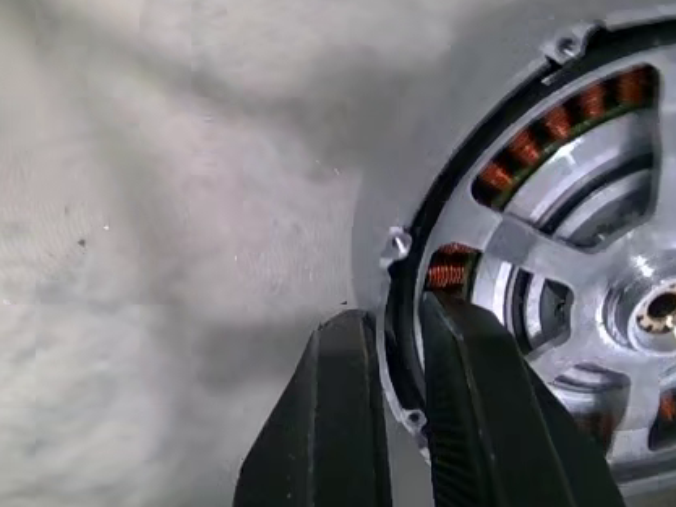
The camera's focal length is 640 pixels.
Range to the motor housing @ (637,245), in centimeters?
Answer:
roughly 10.1cm
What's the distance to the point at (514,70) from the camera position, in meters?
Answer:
roughly 0.097m
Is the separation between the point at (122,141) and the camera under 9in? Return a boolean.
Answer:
true
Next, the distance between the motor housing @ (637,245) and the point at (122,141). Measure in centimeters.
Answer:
roughly 9.1cm
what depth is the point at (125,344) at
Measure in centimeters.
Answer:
roughly 12.0cm
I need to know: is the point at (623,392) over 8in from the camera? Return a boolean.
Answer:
false
